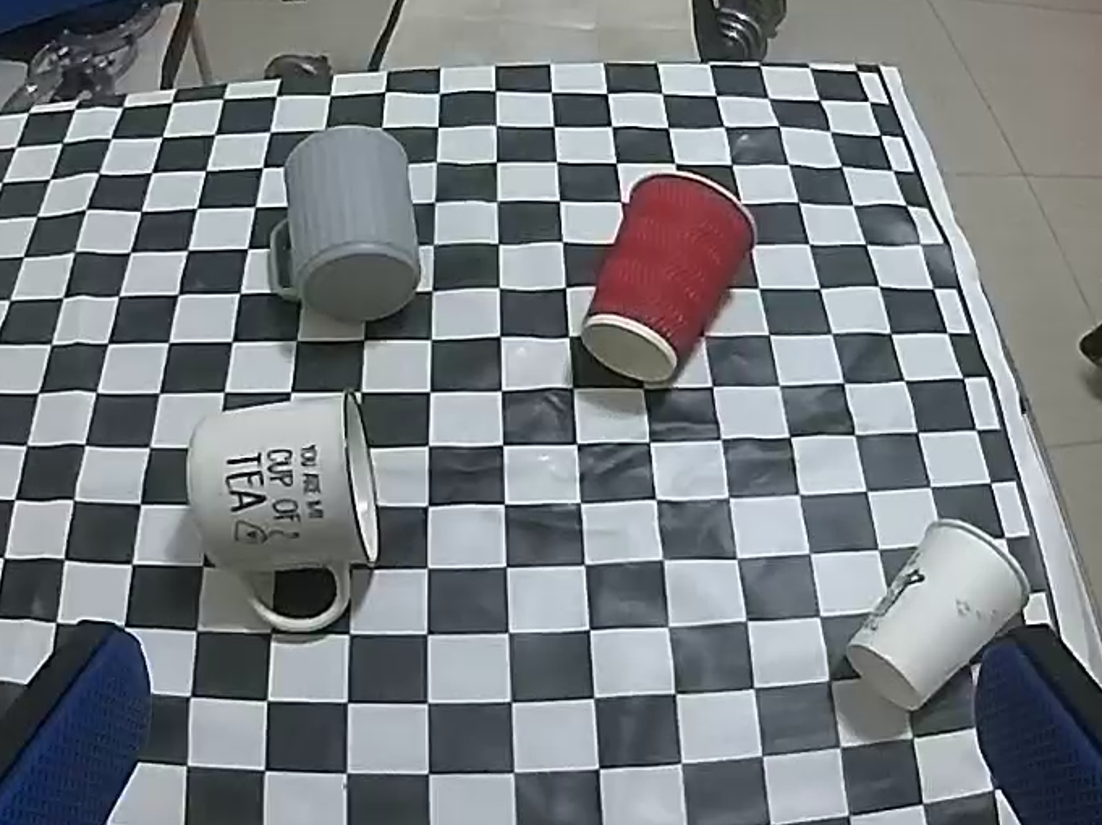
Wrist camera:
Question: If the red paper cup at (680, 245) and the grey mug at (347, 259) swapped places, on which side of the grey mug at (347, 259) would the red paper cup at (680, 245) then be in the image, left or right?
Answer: left

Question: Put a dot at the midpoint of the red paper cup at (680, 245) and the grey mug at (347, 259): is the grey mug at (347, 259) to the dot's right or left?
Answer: left

